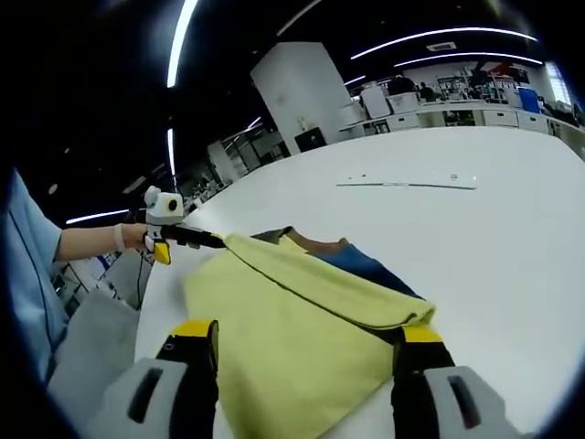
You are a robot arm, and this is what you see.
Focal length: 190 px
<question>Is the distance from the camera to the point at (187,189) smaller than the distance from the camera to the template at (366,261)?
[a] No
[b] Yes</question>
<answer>[a] No</answer>
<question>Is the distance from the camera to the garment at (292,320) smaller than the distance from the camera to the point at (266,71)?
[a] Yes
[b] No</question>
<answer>[a] Yes</answer>
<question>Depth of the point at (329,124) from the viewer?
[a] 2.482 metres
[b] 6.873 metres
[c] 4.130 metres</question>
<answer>[a] 2.482 metres</answer>
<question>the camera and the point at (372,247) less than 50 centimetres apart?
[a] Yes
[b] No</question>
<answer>[a] Yes</answer>
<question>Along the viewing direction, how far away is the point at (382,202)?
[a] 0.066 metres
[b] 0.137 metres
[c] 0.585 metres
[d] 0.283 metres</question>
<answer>[d] 0.283 metres</answer>
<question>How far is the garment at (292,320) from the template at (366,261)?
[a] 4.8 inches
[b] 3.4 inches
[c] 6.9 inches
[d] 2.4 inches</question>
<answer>[b] 3.4 inches</answer>
